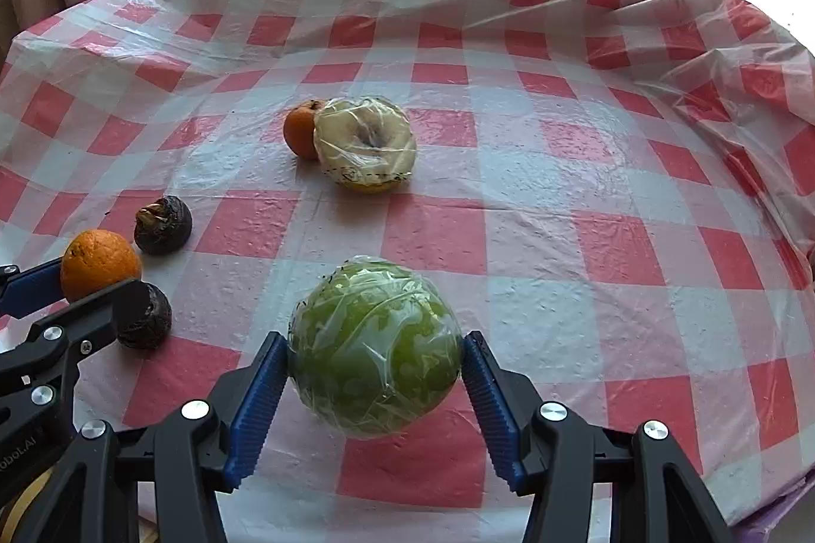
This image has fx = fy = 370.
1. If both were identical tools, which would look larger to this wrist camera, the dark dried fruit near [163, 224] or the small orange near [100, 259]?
the small orange
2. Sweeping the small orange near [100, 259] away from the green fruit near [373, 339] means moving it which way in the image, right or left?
left
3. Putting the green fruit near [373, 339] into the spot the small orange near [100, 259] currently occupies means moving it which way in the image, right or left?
left
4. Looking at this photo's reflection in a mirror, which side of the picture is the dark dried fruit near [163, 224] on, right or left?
right
